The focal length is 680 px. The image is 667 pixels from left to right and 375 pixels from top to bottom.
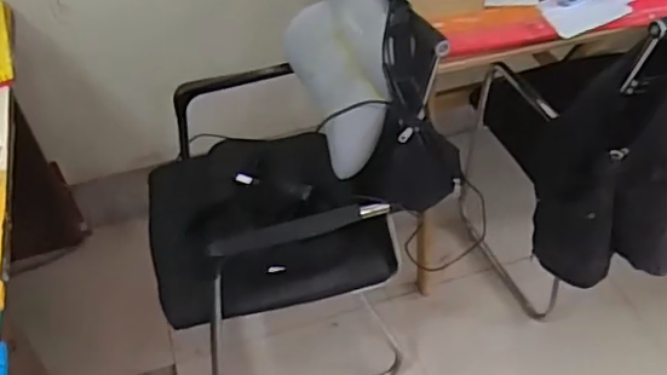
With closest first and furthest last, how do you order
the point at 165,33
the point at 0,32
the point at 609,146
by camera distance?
the point at 609,146, the point at 0,32, the point at 165,33

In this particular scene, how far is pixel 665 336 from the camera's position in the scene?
5.472 ft

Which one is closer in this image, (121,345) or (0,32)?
(0,32)

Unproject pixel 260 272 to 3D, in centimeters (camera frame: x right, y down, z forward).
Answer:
(-14.1, 16.7, 131.7)

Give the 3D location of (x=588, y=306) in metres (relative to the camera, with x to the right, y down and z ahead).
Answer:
(0.640, 0.299, 1.677)

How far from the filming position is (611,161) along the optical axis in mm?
1166

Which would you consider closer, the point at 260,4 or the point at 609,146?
the point at 609,146

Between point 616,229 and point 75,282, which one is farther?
point 75,282

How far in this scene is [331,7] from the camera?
51.03 inches

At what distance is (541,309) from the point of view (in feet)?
5.361

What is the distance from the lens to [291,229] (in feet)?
4.079

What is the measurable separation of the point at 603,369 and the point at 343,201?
0.816 metres

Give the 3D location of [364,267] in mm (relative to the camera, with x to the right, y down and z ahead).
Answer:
(63, 162, 1354)

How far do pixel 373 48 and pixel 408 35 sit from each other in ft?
0.387

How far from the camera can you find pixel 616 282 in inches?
66.32

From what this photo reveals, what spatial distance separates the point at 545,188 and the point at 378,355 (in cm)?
55.6

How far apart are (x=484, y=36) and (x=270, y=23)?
728 mm

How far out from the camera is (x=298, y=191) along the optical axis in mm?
1396

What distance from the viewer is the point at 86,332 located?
5.549ft

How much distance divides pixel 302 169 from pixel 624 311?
902 mm

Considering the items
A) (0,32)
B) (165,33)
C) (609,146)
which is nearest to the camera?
(609,146)

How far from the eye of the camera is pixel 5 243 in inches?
42.35

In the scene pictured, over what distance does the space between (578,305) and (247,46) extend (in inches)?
44.84
